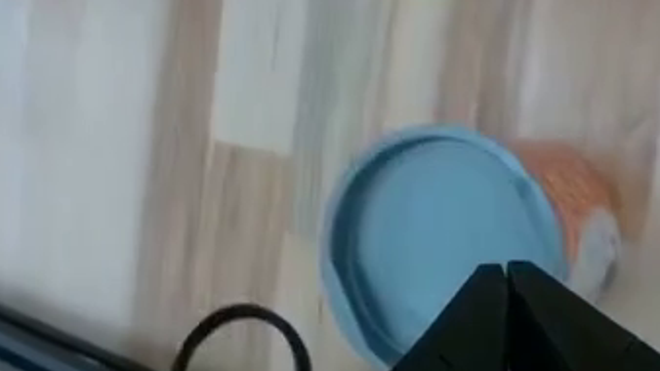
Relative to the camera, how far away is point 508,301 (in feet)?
0.282

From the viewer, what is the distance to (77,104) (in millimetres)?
326

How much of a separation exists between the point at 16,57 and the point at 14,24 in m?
0.017

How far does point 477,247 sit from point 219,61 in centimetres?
16.8

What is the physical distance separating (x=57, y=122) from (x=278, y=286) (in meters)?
0.155

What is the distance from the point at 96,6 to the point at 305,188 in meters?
0.147

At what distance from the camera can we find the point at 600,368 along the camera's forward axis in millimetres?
64

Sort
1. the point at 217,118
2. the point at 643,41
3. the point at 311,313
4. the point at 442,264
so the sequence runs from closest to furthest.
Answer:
the point at 442,264, the point at 643,41, the point at 311,313, the point at 217,118

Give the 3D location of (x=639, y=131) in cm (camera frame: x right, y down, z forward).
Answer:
(8.9, -1.6, 17.0)

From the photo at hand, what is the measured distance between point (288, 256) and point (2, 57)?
21.0cm

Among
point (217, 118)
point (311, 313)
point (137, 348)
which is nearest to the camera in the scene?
point (311, 313)

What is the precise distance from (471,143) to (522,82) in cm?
6.8

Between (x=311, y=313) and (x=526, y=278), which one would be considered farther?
(x=311, y=313)

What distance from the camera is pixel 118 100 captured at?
0.309 m

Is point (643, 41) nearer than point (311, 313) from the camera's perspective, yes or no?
Yes

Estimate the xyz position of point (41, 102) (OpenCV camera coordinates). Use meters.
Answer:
(-0.141, -0.041, 0.343)

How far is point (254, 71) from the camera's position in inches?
10.17

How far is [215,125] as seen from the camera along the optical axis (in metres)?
0.272

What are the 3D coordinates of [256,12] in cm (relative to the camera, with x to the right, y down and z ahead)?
(-2.8, -6.8, 25.7)

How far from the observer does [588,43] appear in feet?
0.582

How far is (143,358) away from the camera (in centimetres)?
30.3

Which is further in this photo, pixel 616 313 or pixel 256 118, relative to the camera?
pixel 256 118

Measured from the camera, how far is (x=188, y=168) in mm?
282
